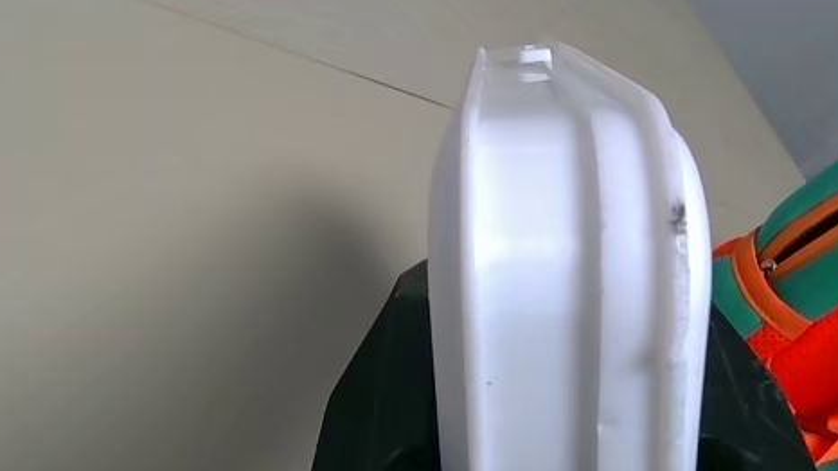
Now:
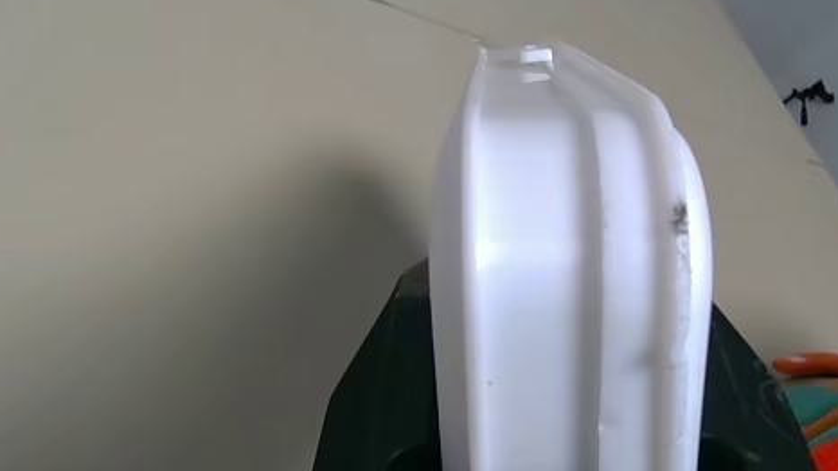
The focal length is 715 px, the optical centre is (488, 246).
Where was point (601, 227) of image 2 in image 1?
moved
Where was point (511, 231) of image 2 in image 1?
moved
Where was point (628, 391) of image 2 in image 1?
moved
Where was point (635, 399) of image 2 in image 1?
moved
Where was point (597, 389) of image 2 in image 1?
moved
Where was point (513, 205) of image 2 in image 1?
moved
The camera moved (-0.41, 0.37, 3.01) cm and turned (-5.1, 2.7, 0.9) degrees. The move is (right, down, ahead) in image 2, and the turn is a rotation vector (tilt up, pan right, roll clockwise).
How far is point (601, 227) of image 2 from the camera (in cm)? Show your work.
Same point in image 1: it moved, so can't triangulate
Depth by eye ~ 7.2 cm
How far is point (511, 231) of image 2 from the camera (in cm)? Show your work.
Same point in image 1: it moved, so can't triangulate
Depth by eye ~ 7.2 cm
